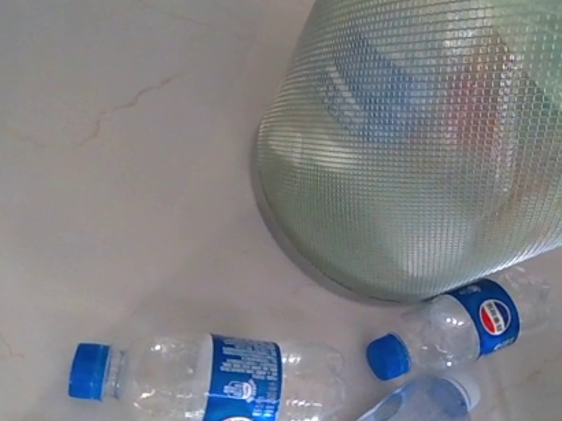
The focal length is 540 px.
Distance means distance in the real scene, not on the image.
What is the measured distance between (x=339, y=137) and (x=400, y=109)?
0.171 ft

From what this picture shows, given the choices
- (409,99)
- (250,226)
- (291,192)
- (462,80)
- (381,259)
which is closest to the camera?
(462,80)

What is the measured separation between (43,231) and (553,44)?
0.305m

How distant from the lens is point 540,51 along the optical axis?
0.187m

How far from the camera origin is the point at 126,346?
33.8cm

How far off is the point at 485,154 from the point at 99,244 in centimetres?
24.7

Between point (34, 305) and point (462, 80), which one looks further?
point (34, 305)

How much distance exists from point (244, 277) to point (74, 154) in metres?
0.142

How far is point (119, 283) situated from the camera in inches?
13.97

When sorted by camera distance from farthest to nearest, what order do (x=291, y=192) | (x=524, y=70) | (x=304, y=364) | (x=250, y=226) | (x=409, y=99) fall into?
(x=250, y=226) > (x=291, y=192) > (x=304, y=364) > (x=409, y=99) > (x=524, y=70)

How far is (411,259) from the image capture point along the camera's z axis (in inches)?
13.16

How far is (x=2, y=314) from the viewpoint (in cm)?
32.4

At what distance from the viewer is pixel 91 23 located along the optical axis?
434 millimetres

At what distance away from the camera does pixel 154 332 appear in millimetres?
348

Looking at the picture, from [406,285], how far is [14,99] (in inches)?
11.62

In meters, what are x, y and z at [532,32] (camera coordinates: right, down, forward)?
(0.087, -0.062, 0.184)

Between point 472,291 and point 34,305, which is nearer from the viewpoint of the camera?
point 34,305

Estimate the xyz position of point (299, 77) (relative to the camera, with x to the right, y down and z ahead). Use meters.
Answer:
(0.012, -0.080, 0.336)

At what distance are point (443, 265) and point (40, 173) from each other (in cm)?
26.8

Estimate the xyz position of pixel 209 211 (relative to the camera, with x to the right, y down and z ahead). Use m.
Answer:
(-0.051, 0.002, 0.399)

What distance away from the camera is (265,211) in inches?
16.35

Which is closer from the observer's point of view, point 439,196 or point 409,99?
point 409,99

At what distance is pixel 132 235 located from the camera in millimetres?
372
